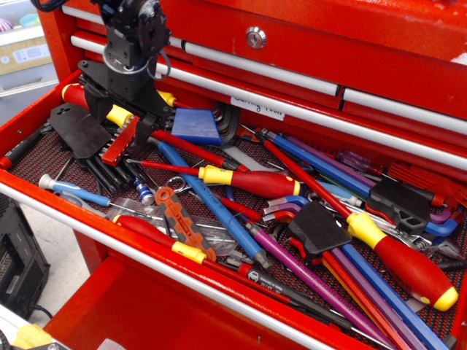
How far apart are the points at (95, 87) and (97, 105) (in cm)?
2.3
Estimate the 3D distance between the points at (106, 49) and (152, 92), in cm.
6.3
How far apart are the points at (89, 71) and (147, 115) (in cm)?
6.9
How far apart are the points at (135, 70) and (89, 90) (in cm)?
7.6
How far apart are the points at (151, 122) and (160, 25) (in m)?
0.11
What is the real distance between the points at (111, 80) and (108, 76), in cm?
0.4
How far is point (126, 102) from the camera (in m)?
0.44
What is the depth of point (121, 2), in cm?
30.2
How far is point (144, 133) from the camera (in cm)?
45.1
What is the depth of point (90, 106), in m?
0.46
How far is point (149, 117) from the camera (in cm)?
43.7
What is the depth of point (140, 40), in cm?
34.6
